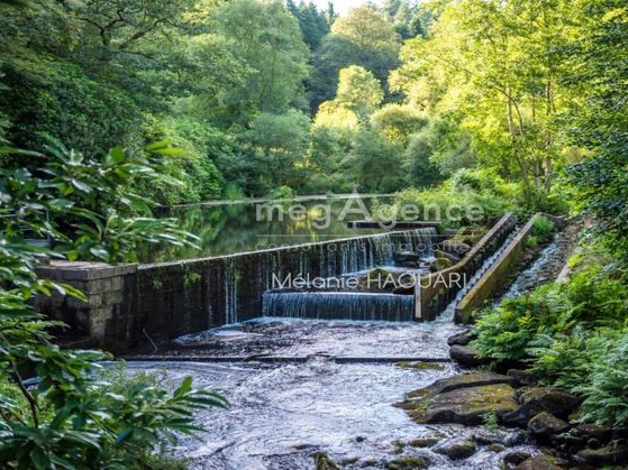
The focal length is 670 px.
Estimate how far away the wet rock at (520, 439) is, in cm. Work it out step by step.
Opposite edges: (503, 442), (533, 437)
True size ≈ 28.4 cm
Size in the image = √((533 − 503)² + (442 − 437)²) = 30 px
Distance = focal length × true size / size in the image = 670 × 28.4 / 30 = 634.3 cm
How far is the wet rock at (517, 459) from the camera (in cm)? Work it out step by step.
Opposite edges: (503, 461), (530, 455)
True size ≈ 24.7 cm
Size in the image = √((530 − 503)² + (461 − 455)²) = 28 px
Distance = focal length × true size / size in the image = 670 × 24.7 / 28 = 591.0 cm
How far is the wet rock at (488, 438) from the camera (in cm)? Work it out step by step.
Opposite edges: (470, 437), (502, 437)
True size ≈ 29.8 cm
Size in the image = 502 − 470 = 32 px
Distance = focal length × true size / size in the image = 670 × 29.8 / 32 = 623.9 cm
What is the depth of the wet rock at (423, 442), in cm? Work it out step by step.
Opposite edges: (407, 442), (438, 441)
True size ≈ 29.2 cm
Size in the image = √((438 − 407)² + (442 − 441)²) = 31 px
Distance = focal length × true size / size in the image = 670 × 29.2 / 31 = 631.1 cm
